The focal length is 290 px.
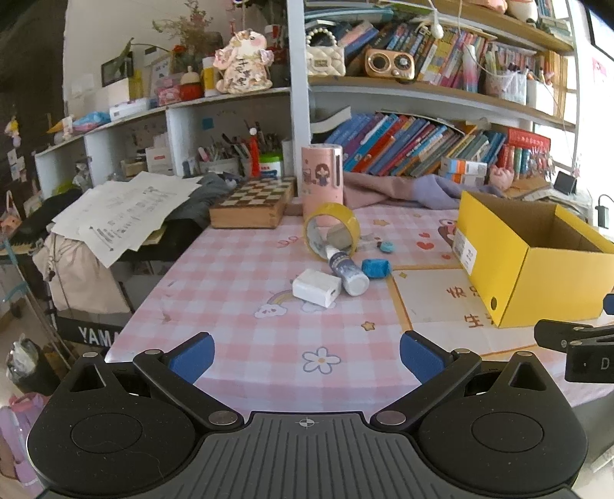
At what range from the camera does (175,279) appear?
0.44m

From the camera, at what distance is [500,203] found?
1.401 ft

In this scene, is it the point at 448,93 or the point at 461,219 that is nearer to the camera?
the point at 461,219

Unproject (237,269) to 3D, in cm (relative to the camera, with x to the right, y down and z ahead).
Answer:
(-11.7, 0.7, 46.2)

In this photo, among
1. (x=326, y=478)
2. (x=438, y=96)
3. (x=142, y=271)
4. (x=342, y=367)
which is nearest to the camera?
(x=326, y=478)

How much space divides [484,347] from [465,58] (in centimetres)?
81.2

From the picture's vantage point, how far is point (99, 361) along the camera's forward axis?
0.07 meters

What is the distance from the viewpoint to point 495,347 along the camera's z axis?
0.936 feet

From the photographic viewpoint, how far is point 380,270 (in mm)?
416

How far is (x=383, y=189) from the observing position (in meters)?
0.69

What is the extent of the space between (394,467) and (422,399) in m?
0.03

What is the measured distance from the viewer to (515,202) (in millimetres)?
422

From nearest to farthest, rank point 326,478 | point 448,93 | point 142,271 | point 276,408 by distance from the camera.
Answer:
1. point 326,478
2. point 276,408
3. point 448,93
4. point 142,271

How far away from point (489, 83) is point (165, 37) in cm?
116.8

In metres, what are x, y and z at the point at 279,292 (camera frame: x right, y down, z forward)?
(-0.041, 0.038, 0.404)

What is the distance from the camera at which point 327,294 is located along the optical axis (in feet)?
1.20

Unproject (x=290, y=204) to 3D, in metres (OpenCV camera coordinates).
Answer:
(-0.044, -0.146, 0.685)

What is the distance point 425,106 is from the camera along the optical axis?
85.6 centimetres

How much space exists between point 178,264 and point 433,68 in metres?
0.85

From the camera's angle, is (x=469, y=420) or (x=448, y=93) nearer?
(x=469, y=420)

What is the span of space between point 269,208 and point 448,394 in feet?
1.78

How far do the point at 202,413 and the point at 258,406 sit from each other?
0.22m

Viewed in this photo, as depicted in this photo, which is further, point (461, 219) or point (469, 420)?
point (461, 219)
